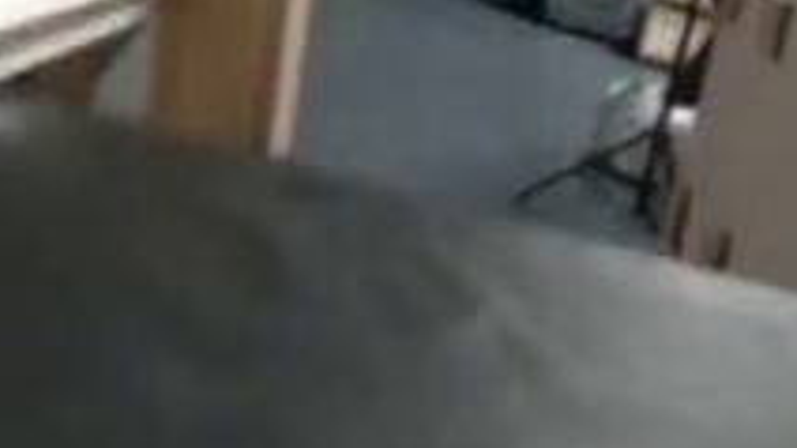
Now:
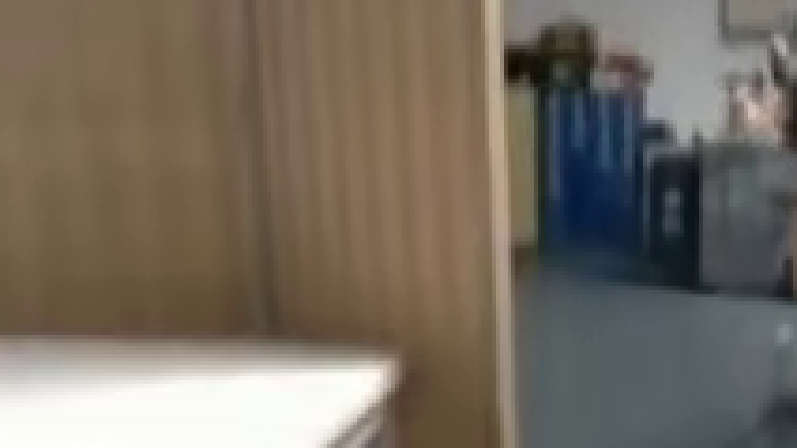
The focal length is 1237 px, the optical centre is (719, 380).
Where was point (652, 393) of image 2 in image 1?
[464, 112]
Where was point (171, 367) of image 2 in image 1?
out of view
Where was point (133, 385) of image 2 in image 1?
out of view
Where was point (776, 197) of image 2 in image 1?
out of view
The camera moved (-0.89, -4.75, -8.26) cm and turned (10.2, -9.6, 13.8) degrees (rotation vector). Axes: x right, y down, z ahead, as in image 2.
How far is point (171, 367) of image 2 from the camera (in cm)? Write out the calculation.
Match in image 1: out of view, so can't triangulate
Depth by eye: about 115.0 cm
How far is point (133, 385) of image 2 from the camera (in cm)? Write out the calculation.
Match in image 1: out of view, so can't triangulate
Depth by eye: about 106.2 cm
